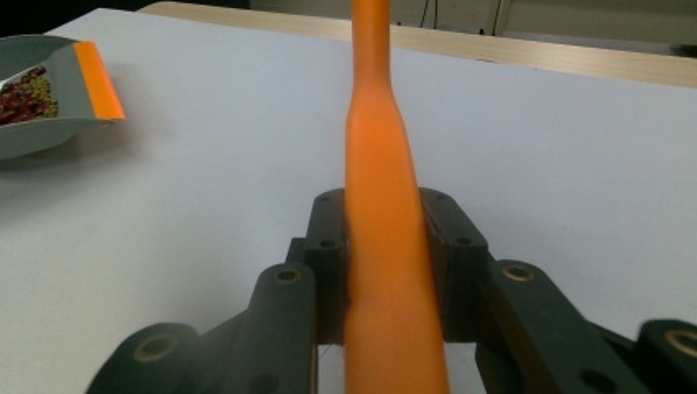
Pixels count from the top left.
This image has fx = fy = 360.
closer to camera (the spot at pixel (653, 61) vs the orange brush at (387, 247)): the orange brush at (387, 247)
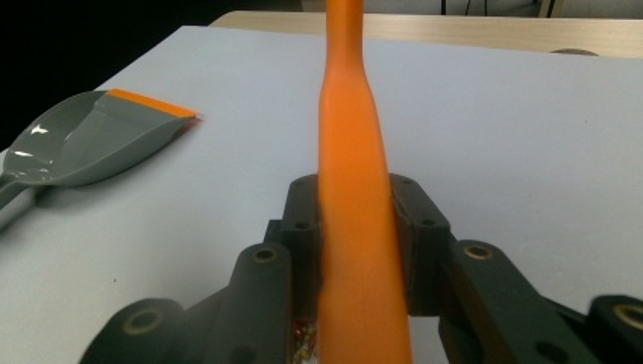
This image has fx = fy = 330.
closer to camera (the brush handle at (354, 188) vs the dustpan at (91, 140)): the brush handle
